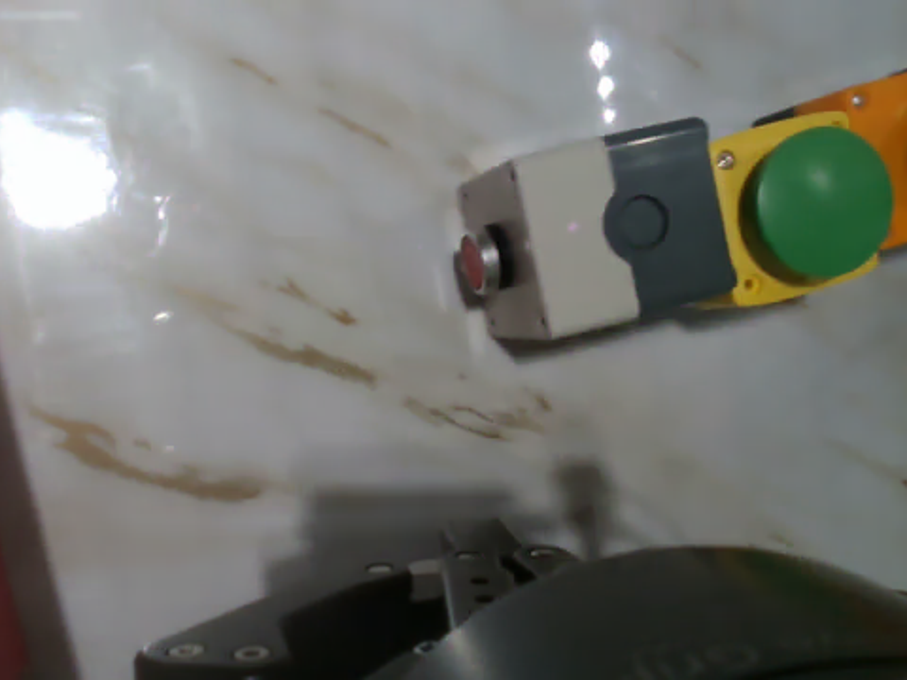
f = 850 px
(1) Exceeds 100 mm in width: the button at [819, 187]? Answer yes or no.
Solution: no
